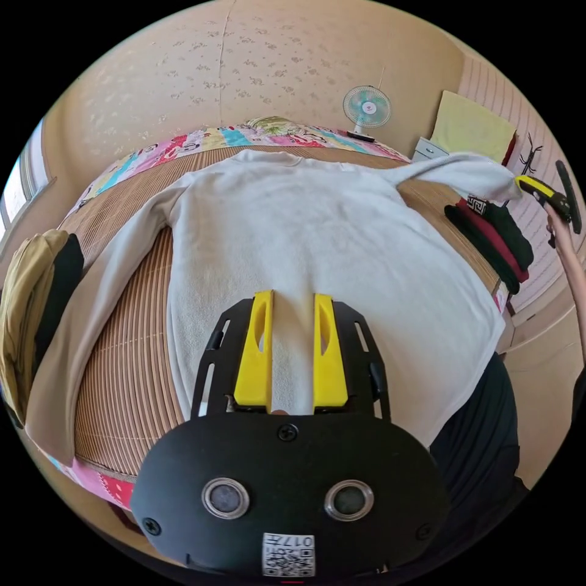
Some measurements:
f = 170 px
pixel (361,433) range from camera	4.5 centimetres.
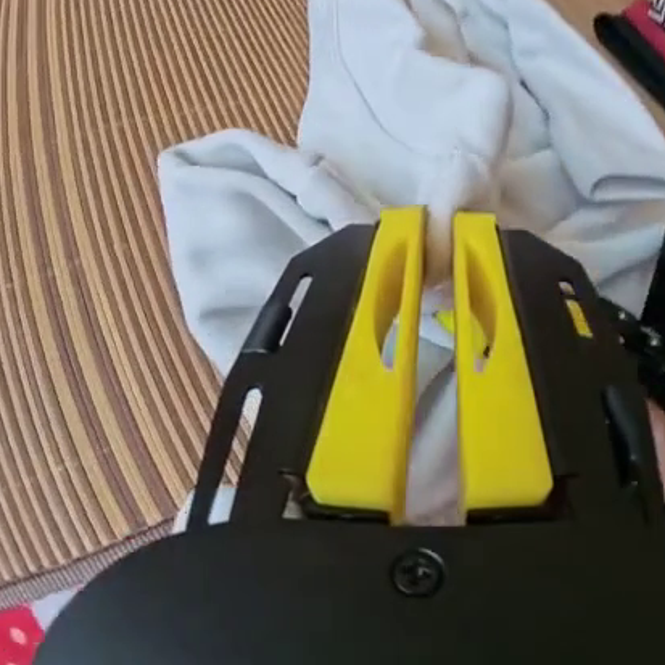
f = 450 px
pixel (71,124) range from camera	26.6 centimetres.
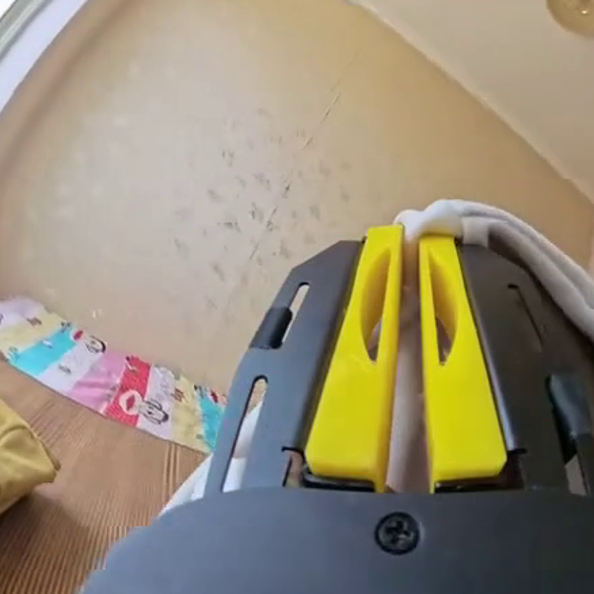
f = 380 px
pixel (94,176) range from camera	174.0 centimetres.
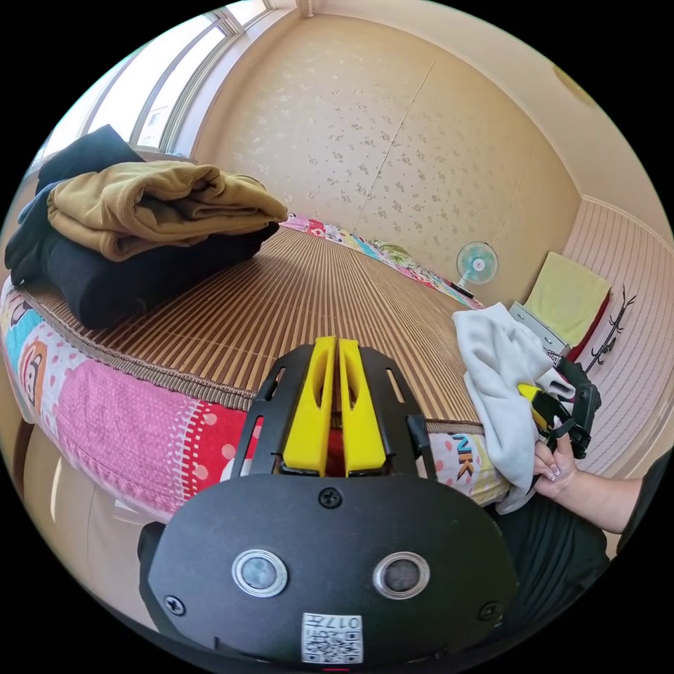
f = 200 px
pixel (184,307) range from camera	18.2 centimetres.
